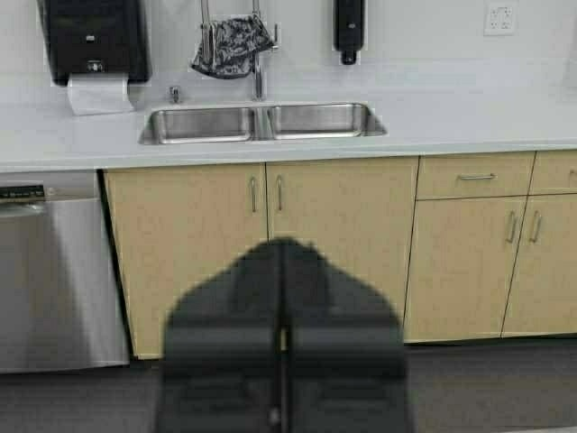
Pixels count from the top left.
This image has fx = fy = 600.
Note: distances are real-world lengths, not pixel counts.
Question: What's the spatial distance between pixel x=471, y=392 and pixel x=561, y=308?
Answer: Approx. 0.40 m

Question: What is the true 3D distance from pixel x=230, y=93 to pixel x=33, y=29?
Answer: Approx. 0.65 m

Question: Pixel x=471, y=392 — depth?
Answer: Approx. 1.85 m

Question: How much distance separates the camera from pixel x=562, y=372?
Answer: Approx. 1.92 m

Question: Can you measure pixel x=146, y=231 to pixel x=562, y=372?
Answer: Approx. 1.37 m

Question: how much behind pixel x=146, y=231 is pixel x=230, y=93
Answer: Approx. 0.35 m

